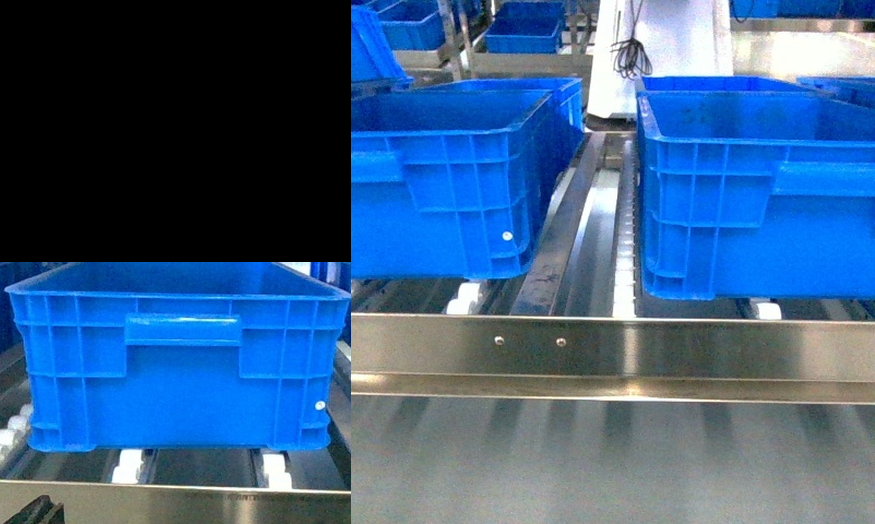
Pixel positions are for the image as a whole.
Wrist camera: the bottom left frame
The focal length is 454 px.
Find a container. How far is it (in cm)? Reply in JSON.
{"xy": [182, 340], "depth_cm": 40.2}
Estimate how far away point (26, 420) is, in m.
0.55
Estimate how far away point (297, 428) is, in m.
0.46
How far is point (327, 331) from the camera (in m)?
0.43
